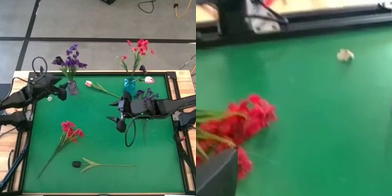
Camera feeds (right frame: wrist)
measured depth of the small pale scrap at (346, 55): 53.9 cm
est. distance the spot at (222, 9) to the small pale scrap at (346, 55): 23.6 cm
the spot at (353, 36) camera depth: 60.1 cm
straight-line distance the spot at (353, 36) to the spot at (264, 124): 30.5 cm
